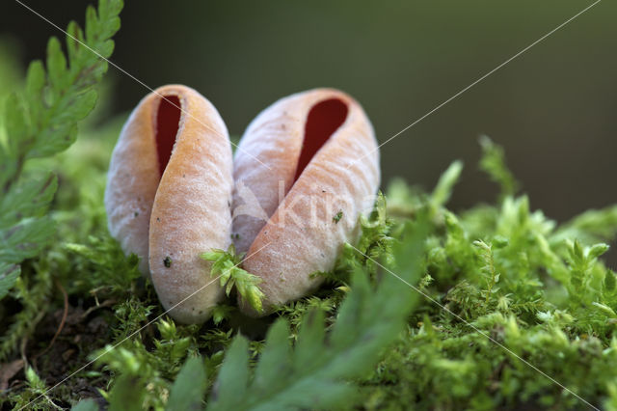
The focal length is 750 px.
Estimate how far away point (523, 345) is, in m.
0.065
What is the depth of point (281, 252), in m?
0.074
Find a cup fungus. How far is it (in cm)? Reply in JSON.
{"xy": [173, 195], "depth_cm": 7.3}
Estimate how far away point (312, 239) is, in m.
0.075
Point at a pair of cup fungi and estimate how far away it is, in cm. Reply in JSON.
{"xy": [213, 185], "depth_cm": 7.5}
